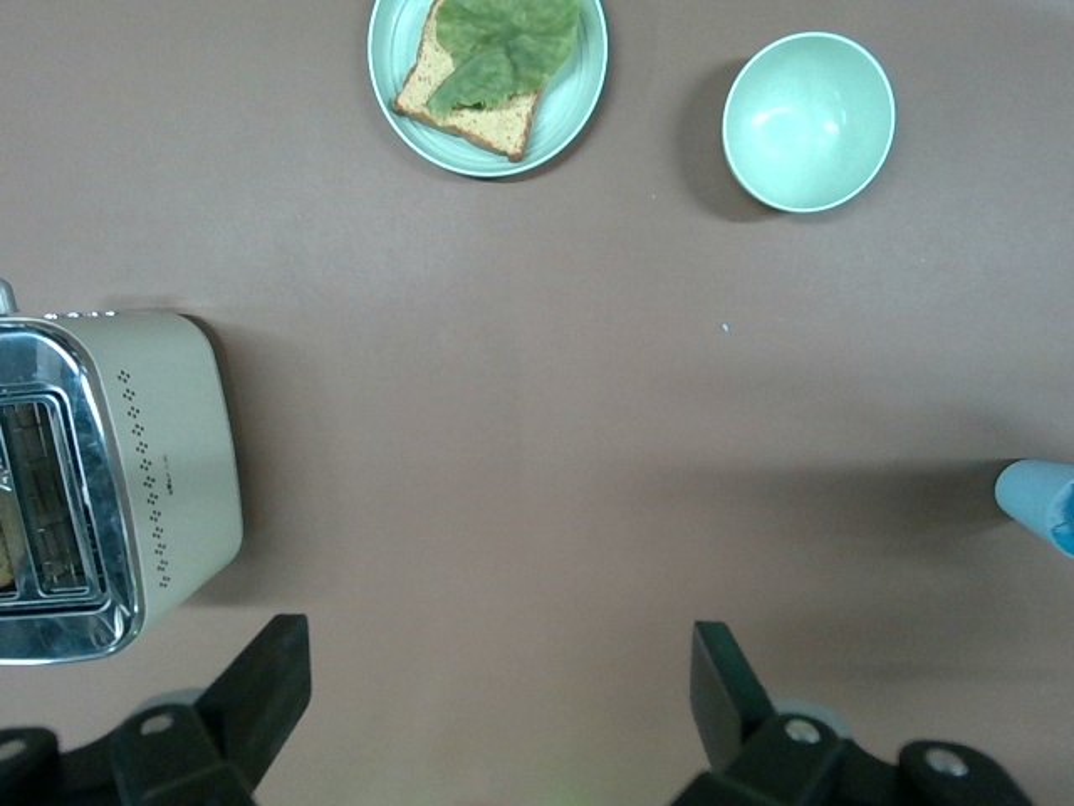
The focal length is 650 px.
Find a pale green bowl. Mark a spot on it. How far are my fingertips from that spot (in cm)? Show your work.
Where the fingertips would meet: at (501, 656), depth ~ 16.4 cm
Pale green bowl: at (811, 104), depth ~ 54.2 cm
Forward = object depth - fingertip depth = 54.2 - 16.4 = 37.8 cm
Right of the fingertips ~ 23.6 cm
Down from the fingertips ~ -31.9 cm
Straight-line distance = sqrt(forward**2 + right**2 + down**2) = sqrt(37.8**2 + 23.6**2 + (-31.9)**2) = 54.8 cm
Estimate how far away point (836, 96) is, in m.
0.533
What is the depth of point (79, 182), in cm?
59.0
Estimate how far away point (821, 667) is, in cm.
64.9
